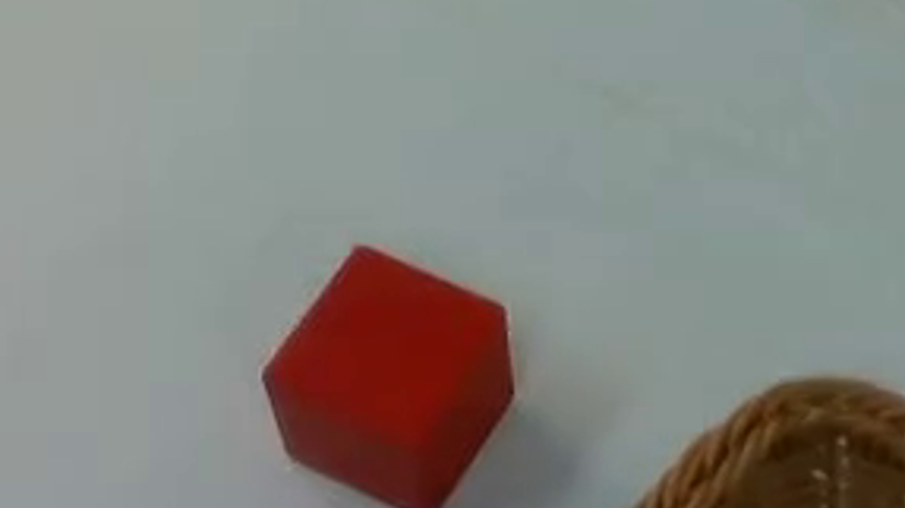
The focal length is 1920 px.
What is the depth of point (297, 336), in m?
0.519
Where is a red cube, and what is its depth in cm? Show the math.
Pixel: (389, 383)
Opposite edges: (341, 478), (441, 278)
Size in pixels = sqrt((441 - 341)^2 + (478 - 278)^2) = 224 px
Real size ≈ 6.3 cm
Depth = focal length * real size / size in pixels = 1920 * 6.3 / 224 = 54.0 cm
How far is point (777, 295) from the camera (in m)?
0.585
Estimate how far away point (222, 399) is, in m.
0.562
